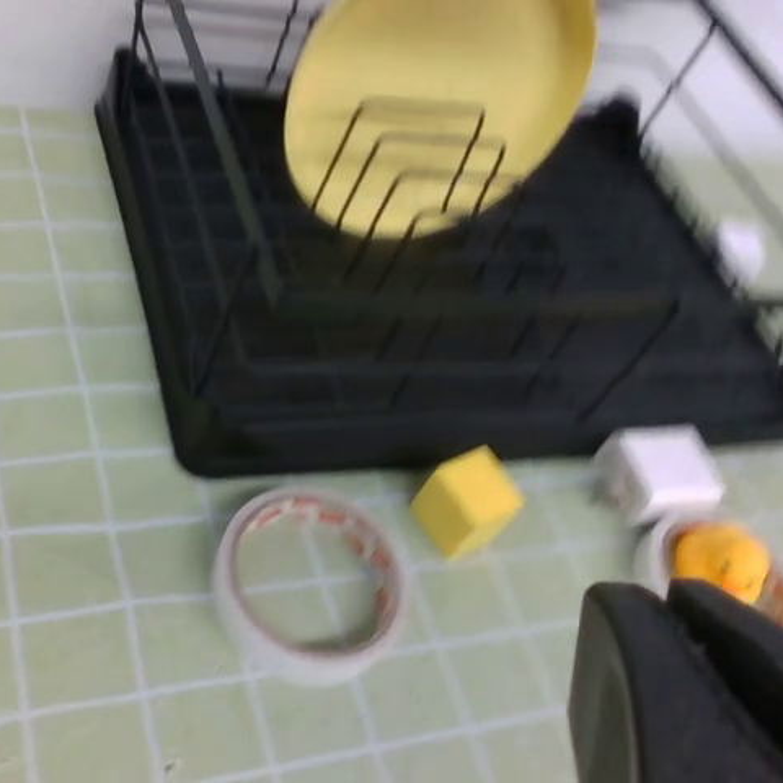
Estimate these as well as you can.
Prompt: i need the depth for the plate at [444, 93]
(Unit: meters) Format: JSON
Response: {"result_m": 0.587}

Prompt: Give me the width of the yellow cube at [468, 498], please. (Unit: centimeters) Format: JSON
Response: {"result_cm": 5.1}

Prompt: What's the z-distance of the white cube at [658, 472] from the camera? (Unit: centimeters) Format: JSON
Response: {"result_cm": 55.7}

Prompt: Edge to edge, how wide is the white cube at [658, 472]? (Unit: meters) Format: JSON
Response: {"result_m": 0.064}

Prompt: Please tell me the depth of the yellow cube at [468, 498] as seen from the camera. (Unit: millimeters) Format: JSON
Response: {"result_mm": 496}

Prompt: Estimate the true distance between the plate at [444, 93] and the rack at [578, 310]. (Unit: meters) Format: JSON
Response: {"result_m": 0.189}

